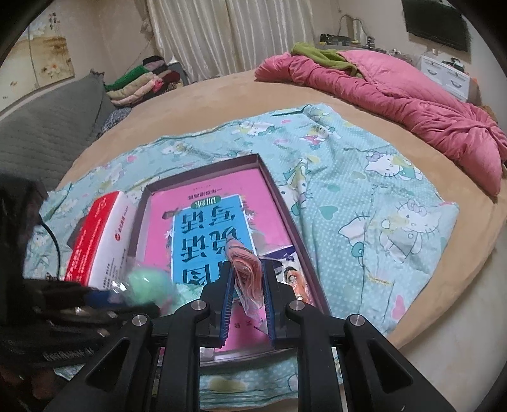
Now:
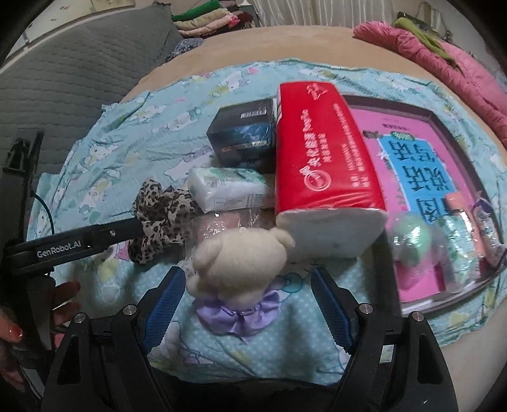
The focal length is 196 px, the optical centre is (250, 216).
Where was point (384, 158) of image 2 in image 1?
[169, 236]
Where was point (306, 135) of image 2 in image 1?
[76, 251]
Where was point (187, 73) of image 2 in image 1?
[99, 161]
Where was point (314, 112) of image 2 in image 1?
[88, 230]
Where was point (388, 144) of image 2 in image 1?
[181, 219]
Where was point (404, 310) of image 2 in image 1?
hidden
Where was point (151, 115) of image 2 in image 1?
[68, 209]
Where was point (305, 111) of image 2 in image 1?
[85, 230]
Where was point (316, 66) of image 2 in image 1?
[179, 139]
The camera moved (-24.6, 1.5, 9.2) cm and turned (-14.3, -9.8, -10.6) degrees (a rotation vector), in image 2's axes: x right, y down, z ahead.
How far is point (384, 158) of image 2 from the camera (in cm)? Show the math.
Same point in image 1: (169, 236)
Lens distortion: too large to triangulate
Depth by eye ≈ 20.2 cm
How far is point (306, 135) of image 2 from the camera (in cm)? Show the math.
Same point in image 1: (76, 251)
Lens distortion: too large to triangulate
Depth by eye ≈ 13.4 cm
